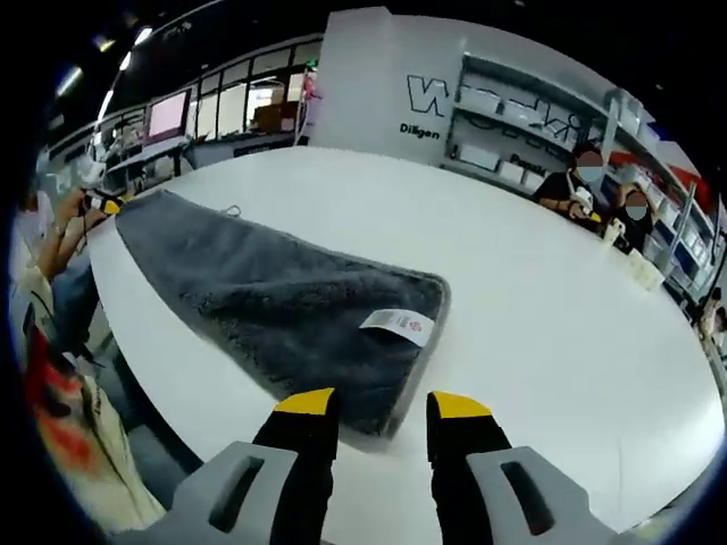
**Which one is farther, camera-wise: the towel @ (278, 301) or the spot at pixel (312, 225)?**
Looks like the spot at pixel (312, 225).

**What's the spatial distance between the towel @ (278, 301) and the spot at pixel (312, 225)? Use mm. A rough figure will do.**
I get 197 mm.

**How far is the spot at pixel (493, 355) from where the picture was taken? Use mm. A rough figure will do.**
About 195 mm.

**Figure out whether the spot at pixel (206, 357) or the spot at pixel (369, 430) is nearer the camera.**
The spot at pixel (369, 430), by the look of it.

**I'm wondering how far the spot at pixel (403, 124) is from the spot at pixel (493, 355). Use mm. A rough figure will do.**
That's roughly 2835 mm.

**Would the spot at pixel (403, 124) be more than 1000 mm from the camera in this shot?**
yes

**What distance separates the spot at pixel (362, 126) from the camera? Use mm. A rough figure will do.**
Around 2391 mm.

